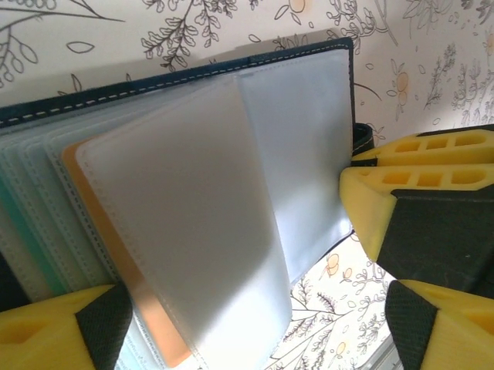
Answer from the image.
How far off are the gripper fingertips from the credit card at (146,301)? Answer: The credit card at (146,301) is 1.4 inches away.
